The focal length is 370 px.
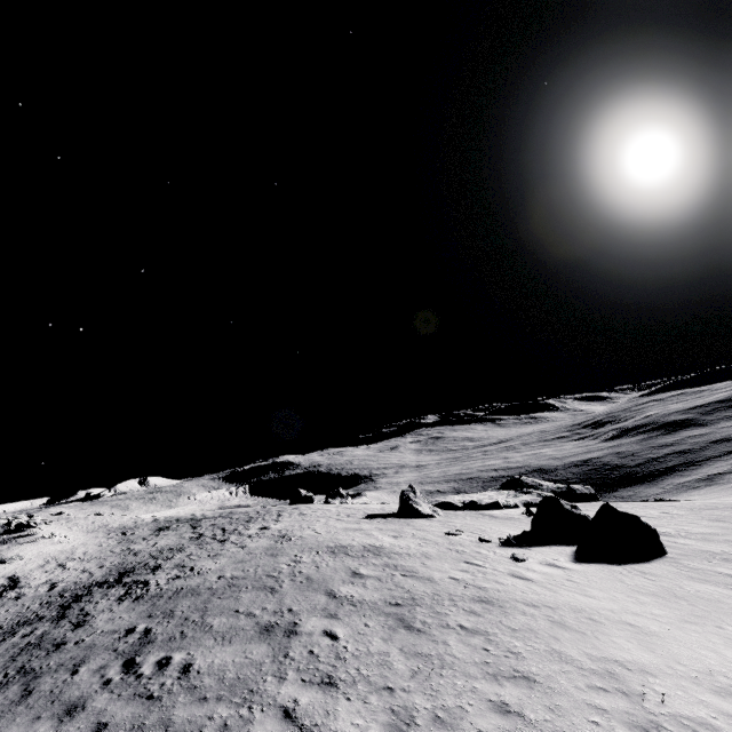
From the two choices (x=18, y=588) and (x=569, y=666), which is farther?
(x=18, y=588)

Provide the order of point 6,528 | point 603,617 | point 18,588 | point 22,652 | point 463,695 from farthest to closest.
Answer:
point 6,528 → point 18,588 → point 22,652 → point 603,617 → point 463,695

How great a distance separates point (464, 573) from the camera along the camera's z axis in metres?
14.2

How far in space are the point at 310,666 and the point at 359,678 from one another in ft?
4.57

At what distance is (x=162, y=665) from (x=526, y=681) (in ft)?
30.2

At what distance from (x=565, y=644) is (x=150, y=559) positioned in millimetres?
25311

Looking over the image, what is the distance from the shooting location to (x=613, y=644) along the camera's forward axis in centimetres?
892

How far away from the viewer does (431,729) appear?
6320 mm

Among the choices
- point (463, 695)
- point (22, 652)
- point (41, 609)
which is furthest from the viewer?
point (41, 609)

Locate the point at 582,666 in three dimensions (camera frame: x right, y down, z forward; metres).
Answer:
(4.70, 6.51, 7.94)

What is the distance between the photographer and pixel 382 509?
3562 cm

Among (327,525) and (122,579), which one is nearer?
(122,579)

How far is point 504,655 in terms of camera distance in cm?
838

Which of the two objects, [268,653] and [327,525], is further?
[327,525]

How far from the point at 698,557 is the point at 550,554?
7.55 metres

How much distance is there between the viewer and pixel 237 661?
941cm

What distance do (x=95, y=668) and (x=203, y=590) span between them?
527cm

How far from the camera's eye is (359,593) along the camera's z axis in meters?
12.9

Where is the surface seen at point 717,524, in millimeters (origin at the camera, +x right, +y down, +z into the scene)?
(25885, 11659, 26938)

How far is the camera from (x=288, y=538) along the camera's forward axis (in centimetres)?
2272

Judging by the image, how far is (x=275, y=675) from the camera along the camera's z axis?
8.55 metres

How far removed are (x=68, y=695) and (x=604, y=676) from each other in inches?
500

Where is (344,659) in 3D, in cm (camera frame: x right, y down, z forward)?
(-51, 713, 890)
